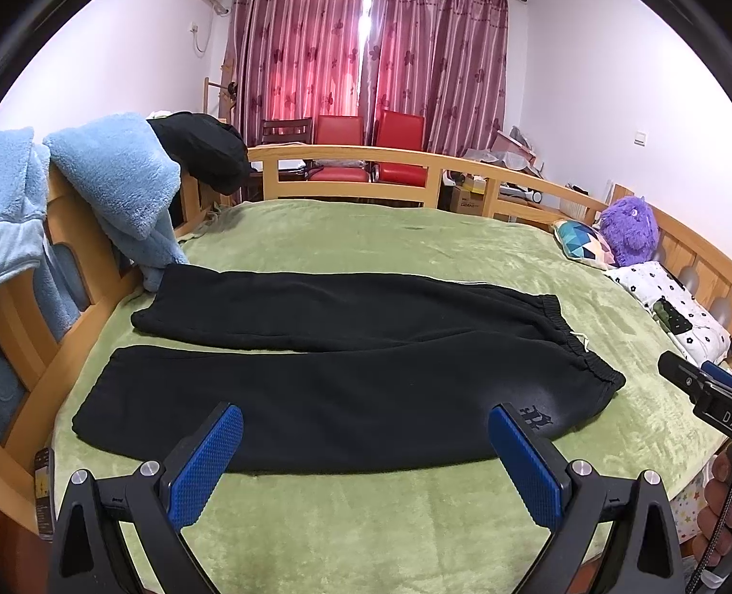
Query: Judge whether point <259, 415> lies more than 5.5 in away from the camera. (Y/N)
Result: Y
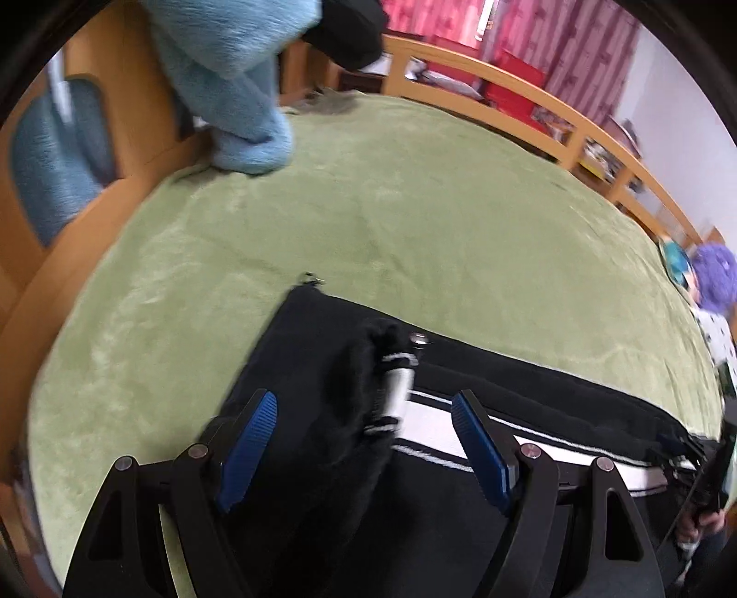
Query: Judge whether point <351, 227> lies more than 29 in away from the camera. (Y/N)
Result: N
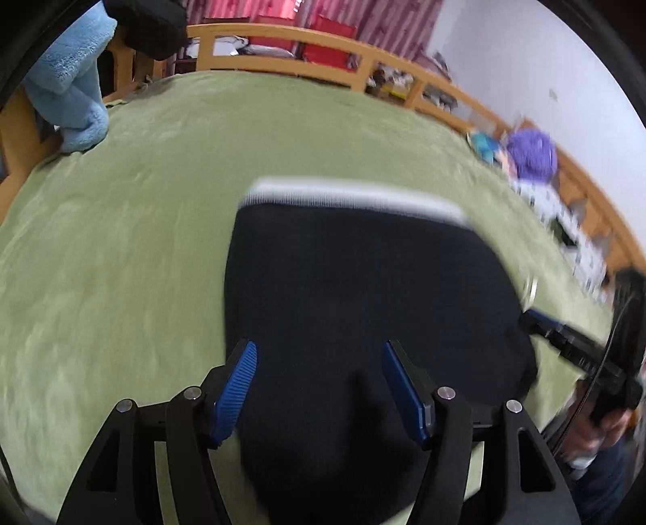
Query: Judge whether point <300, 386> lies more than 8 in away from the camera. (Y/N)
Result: N
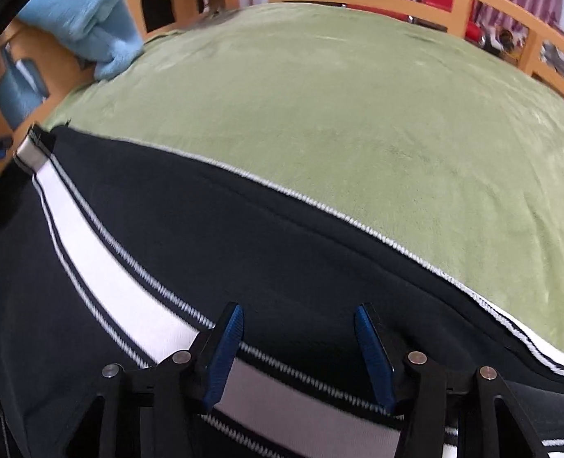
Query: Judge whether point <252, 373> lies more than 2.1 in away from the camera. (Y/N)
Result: Y
